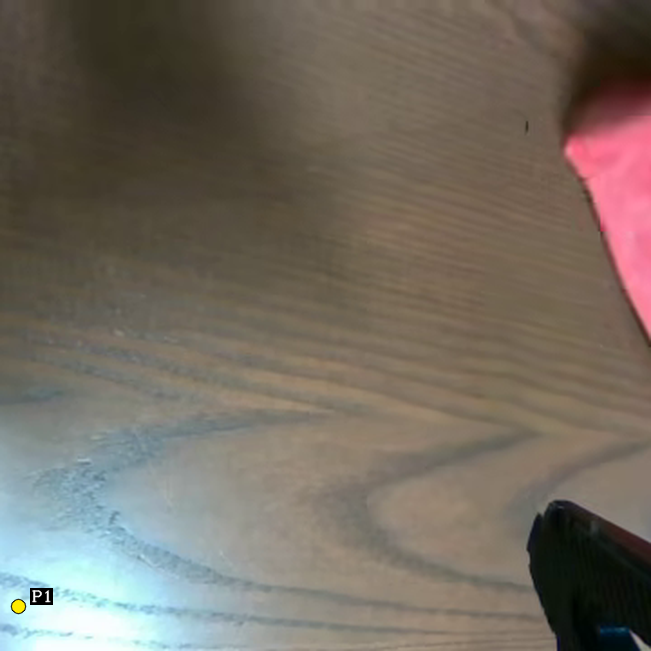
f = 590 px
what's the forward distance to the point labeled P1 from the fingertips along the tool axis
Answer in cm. 6.9
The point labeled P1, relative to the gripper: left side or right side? left
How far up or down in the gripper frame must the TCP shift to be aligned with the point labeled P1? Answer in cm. 10.6 down
